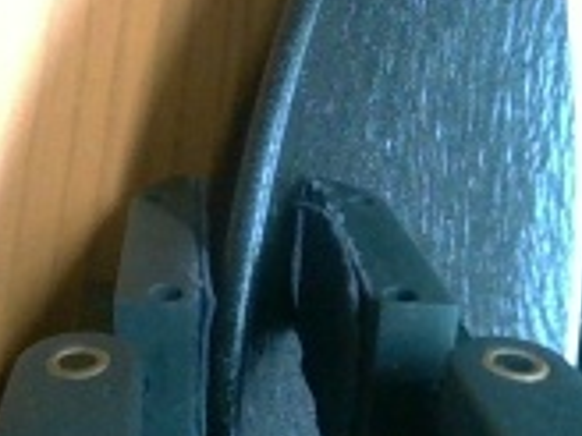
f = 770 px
**Need the farther of the spot at [165, 412] and the spot at [86, 203] from the camera. Format: JSON**
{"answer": "spot at [86, 203]"}

**When you look at this picture and think about how far things are from the camera, which would you say is nearer, the spot at [58, 373] or the spot at [44, 1]? Format: JSON**
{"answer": "spot at [58, 373]"}

**What is the distance between the camera and the spot at [434, 405]? Give it in millimetres. Roughly is fine. Format: JSON**
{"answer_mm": 74}

**So how far away from us is the spot at [370, 246] in this picture? Give it in millimetres. Roughly is fine. Format: JSON**
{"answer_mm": 84}

**Tell me the distance between the camera and the spot at [420, 303]. Give it in millimetres. Roughly is fine. Format: JSON**
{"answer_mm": 73}

